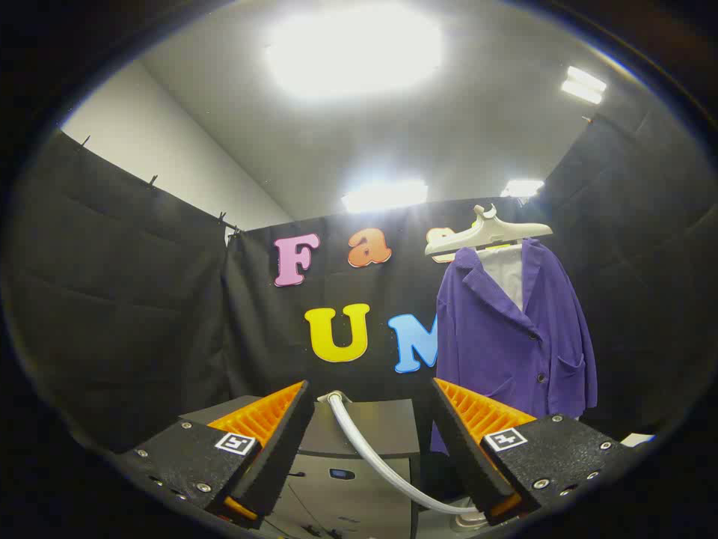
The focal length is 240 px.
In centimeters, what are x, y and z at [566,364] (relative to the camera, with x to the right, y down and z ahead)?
(48.0, 24.7, 37.0)

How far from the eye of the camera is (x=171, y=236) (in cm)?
85.9

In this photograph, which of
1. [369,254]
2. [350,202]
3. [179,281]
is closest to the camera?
[179,281]

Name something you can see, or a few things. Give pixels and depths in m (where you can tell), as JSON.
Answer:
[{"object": "pale plastic hanger", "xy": [483, 233]}, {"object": "black cloth wall", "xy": [129, 299]}, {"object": "ceiling lights", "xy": [354, 49]}, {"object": "grey cabinet", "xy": [390, 430], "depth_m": 0.397}, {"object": "purple jacket", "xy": [517, 329], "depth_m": 0.466}]

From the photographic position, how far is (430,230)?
4.020 feet

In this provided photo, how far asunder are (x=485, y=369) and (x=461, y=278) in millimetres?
258

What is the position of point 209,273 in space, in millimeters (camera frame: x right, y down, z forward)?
(-752, 16, 1068)

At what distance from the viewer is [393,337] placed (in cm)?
103.7

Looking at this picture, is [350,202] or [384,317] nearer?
[384,317]

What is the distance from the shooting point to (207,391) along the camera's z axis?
32.59 inches

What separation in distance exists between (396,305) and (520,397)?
743 millimetres

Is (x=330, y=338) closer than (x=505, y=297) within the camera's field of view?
No

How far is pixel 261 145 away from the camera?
1.84 metres

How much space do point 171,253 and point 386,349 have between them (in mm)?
1082

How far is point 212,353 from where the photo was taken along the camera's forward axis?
3.074 ft

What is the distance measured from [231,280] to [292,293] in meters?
0.34

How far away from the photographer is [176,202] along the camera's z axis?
90.3 centimetres

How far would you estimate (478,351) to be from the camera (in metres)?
0.48
